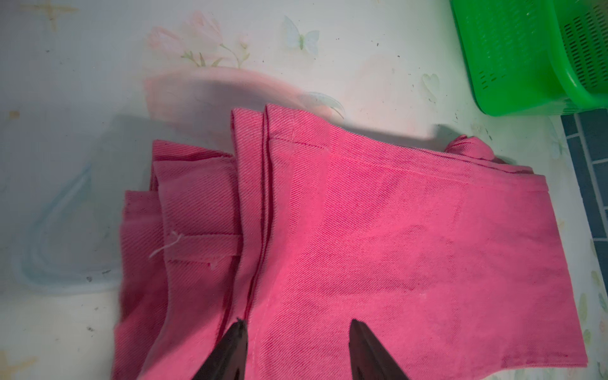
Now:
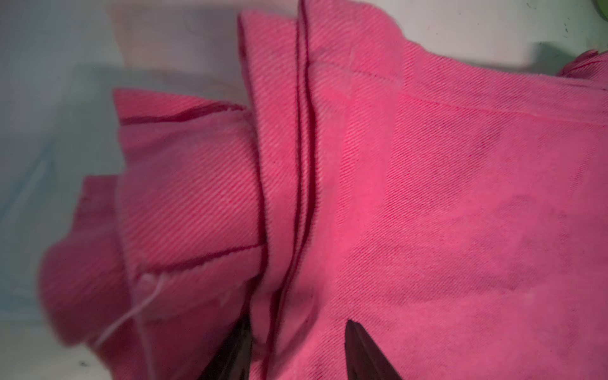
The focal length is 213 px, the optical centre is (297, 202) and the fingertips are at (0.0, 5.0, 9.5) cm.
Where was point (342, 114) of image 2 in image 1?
[289, 165]
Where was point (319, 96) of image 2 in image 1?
[274, 155]
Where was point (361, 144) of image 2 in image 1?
[303, 182]
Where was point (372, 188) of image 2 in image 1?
[313, 211]
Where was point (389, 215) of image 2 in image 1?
[326, 232]
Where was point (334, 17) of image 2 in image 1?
[282, 117]
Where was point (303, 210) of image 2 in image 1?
[266, 218]
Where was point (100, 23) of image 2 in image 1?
[136, 90]
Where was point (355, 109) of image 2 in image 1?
[297, 162]
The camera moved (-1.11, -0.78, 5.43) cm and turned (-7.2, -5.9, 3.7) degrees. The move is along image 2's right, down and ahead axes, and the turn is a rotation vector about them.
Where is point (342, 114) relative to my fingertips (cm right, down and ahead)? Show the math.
Same point in image 1: (289, 165)
Lens distortion: small
Corrected for the turn = (289, 165) rotated by (7.2, 5.9, -3.7) degrees = (308, 137)
Parallax in x = 308 − 342 = -34 px
Pixels from centre = 308 − 297 = 11 px
Depth = (focal length × move right − pixels from centre × move ahead) ÷ parallax = (213 × (-1.11) − 11 × 5.43) ÷ (-34) = (-236.43 − 59.73) ÷ (-34) = -296.16 ÷ (-34) = 8.7 cm
Right of the camera ≈ 1.9 cm
Down from the camera ≈ -3.4 cm
Offset = (right, down, depth) − fingertips = (1.9, -3.4, 8.7) − (0.0, 5.0, 9.5) = (1.9, -8.4, -0.8) cm
Would closing now pinch that exact spot? no
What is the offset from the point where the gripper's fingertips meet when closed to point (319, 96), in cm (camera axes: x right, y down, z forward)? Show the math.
Same point in image 1: (274, 155)
Lens distortion: small
Corrected for the turn = (274, 155) rotated by (7.2, 5.9, -3.7) degrees = (292, 127)
Parallax in y = 127 − 96 = 31 px
Pixels from centre = 127 − 202 = -75 px
Depth = (focal length × move down − pixels from centre × move ahead) ÷ parallax = (213 × (-0.78) − (-75) × 5.43) ÷ 31 = (-166.14 − (-407.25)) ÷ 31 = 241.11 ÷ 31 = 7.8 cm
Right of the camera ≈ 0.8 cm
Down from the camera ≈ -3.6 cm
Offset = (right, down, depth) − fingertips = (0.8, -3.6, 7.8) − (0.0, 5.0, 9.5) = (0.8, -8.6, -1.7) cm
Would closing now pinch that exact spot? no
